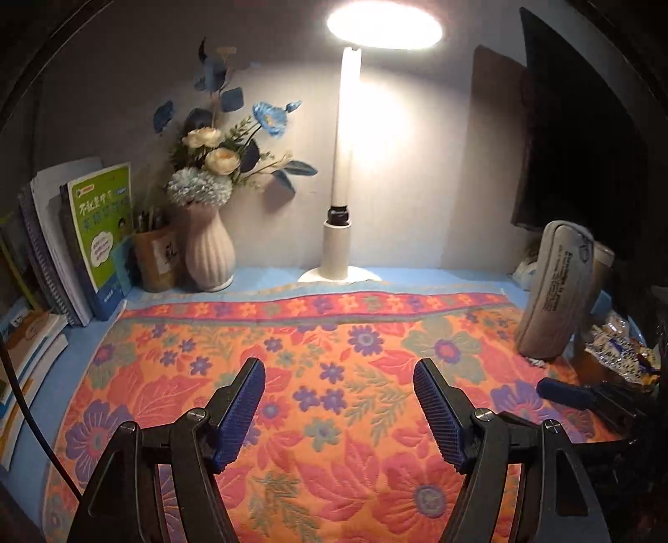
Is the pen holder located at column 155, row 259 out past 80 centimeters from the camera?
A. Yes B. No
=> B
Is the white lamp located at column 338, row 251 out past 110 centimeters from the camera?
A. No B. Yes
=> A
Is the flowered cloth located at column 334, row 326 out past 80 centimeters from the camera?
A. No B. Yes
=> A
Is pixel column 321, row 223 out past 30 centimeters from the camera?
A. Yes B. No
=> A
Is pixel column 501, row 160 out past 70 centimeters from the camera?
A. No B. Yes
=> A
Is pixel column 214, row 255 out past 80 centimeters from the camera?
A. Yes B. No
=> B
